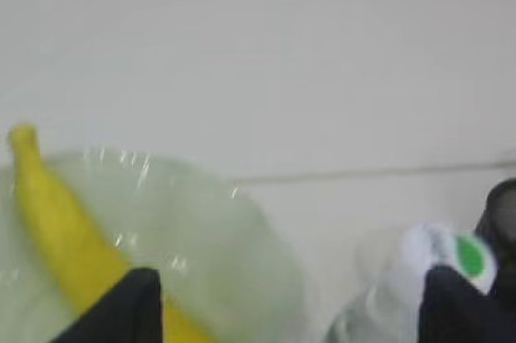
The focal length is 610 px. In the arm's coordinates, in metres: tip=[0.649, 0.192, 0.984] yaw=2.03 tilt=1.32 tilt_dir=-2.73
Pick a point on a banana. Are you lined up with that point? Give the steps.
Banana: pixel (86, 251)
Spot straight below the gripper: below the picture
Offset right in the picture ≈ -0.088 m
Offset up in the picture ≈ 0.178 m
Picture right, in the arm's axes = (cos(yaw), sin(yaw)) = (cos(2.03), sin(2.03)) = (-0.443, 0.896)
Picture up, in the arm's axes = (-sin(yaw), cos(yaw)) = (-0.896, -0.443)
Move = offset right × picture right + offset up × picture up = -0.088 × (-0.443, 0.896) + 0.178 × (-0.896, -0.443) = (-0.121, -0.158) m
Goal = tip + move = (0.649, 0.192) + (-0.121, -0.158) = (0.528, 0.034) m
Length of the move = √((-0.121)² + (-0.158)²) = 0.199 m
Lined up (within 0.02 m)? 0.199 ≥ 0.02, so no
